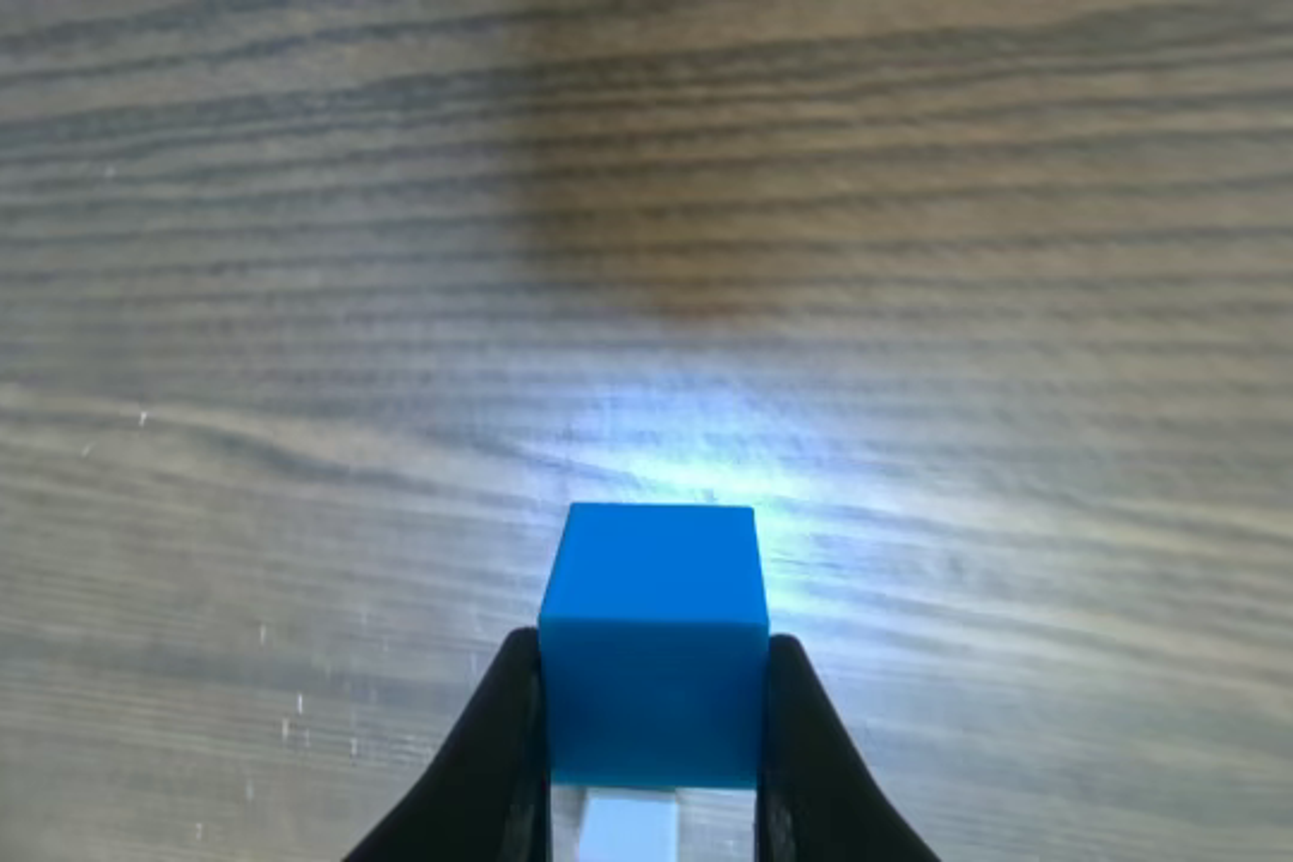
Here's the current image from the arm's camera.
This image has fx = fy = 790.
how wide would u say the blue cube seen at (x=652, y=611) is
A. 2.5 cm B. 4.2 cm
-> A. 2.5 cm
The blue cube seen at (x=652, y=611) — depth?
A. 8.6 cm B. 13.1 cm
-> A. 8.6 cm
